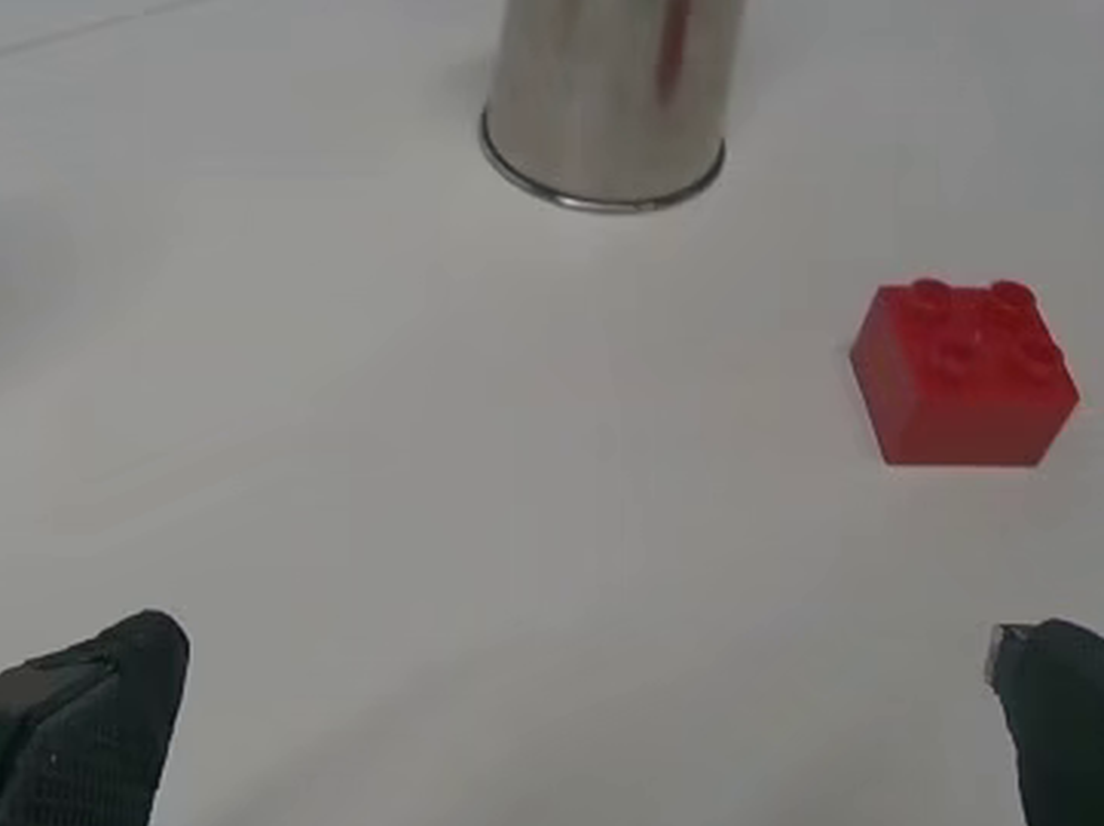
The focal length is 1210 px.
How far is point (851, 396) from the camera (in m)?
0.240
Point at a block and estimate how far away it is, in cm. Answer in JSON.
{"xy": [964, 368], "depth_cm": 21.7}
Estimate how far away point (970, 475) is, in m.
0.228
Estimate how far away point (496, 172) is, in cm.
28.1
